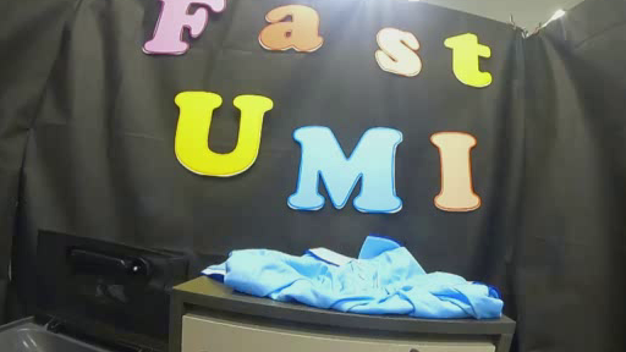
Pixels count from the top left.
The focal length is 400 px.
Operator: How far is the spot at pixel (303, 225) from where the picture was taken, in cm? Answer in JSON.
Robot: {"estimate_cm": 122.1}
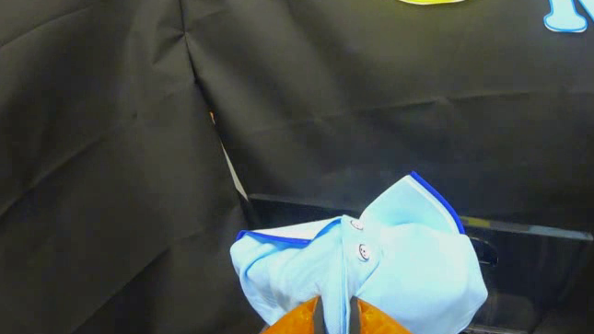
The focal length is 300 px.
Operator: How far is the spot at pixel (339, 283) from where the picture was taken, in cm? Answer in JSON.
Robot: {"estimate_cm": 13.3}
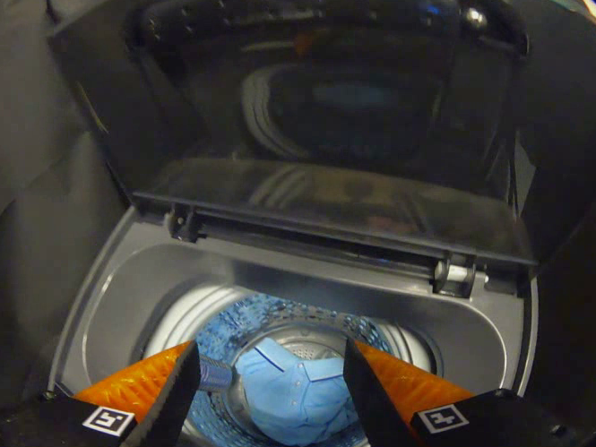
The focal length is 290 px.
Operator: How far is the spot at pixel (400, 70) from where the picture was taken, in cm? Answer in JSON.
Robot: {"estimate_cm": 9.7}
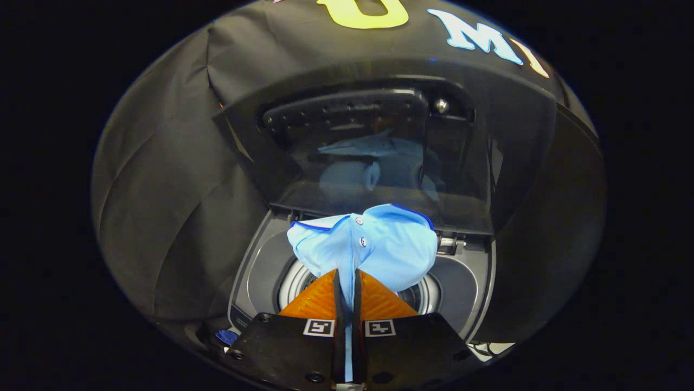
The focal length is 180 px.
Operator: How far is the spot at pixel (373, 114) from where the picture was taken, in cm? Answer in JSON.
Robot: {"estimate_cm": 10.9}
